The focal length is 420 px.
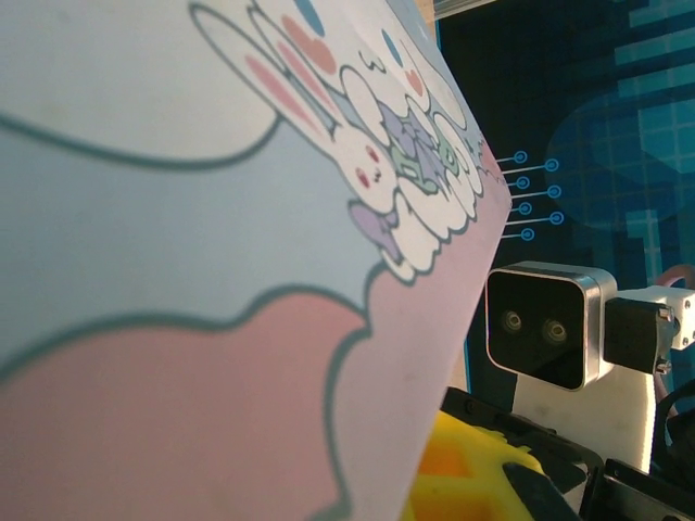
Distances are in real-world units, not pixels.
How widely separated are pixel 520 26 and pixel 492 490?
2.248 ft

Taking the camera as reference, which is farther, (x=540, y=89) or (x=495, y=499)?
(x=540, y=89)

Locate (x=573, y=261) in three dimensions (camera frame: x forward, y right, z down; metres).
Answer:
(0.569, 0.307, 0.001)

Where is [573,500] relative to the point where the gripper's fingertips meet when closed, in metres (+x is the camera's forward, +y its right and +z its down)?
(0.029, 0.065, 0.036)

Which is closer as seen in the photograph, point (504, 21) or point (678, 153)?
point (678, 153)

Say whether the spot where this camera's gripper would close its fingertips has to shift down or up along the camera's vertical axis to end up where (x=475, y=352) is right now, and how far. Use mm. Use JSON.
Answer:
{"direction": "down", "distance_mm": 102}

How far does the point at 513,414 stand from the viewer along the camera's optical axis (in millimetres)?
177

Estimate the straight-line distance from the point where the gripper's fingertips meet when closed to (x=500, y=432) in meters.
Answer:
0.099

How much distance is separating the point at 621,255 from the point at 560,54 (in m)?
0.283

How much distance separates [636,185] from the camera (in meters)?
0.536

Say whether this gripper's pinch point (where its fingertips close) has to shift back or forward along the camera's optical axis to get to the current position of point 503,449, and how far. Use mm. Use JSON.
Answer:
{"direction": "back", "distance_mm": 26}

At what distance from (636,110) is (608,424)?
0.532 meters

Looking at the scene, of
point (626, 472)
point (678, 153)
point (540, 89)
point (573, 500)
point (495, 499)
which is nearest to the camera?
point (495, 499)

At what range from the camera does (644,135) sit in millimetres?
532

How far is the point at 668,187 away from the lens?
521 millimetres

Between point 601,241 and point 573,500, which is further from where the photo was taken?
point 601,241

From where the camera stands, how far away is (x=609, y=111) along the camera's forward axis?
21.56 inches

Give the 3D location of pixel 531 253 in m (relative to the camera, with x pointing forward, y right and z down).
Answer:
(0.591, 0.258, -0.009)

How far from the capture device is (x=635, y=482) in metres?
0.141

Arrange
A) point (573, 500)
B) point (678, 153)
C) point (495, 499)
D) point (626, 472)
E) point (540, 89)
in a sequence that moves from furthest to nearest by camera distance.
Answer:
1. point (540, 89)
2. point (678, 153)
3. point (626, 472)
4. point (573, 500)
5. point (495, 499)

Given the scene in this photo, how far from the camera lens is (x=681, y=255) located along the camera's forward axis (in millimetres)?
516

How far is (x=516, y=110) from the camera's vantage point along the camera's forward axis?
0.599 meters

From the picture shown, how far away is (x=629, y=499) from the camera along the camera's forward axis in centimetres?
13.9

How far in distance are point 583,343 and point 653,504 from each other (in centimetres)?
5.3

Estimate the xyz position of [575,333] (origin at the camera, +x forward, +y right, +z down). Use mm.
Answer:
(150, 81, 26)

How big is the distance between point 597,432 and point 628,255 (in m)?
0.474

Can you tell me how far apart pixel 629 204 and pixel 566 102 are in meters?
0.160
